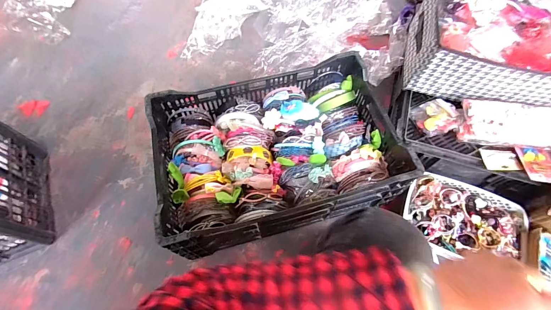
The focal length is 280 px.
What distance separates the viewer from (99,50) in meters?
1.132

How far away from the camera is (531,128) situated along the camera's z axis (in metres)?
0.693

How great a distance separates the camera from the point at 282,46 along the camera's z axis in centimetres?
104.1

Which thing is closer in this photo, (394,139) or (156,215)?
(156,215)

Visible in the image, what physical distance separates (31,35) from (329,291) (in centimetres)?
153.7

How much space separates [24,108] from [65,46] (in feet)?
0.998

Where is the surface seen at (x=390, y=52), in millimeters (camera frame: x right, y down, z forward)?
(409, -365, 1003)

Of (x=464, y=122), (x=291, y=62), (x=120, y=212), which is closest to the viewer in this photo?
(x=464, y=122)

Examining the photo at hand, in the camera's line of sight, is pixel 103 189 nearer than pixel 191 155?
No

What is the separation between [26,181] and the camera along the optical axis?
79.3cm

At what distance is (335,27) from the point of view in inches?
39.75

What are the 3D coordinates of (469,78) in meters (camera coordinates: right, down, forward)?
(0.472, -0.185, 0.687)

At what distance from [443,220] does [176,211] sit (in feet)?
2.214

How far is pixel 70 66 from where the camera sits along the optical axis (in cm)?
111.2

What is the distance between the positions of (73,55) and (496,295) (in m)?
1.434

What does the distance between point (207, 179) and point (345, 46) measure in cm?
74.7

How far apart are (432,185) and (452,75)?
0.962 feet

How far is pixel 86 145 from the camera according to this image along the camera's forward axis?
3.131 feet

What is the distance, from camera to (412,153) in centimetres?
65.4

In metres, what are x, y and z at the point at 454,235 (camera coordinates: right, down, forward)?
(0.448, 0.202, 0.708)

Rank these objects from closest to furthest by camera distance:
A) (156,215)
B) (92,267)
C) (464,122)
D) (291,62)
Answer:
1. (156,215)
2. (464,122)
3. (92,267)
4. (291,62)

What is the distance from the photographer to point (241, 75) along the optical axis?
111.8 centimetres

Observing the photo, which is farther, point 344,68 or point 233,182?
point 344,68
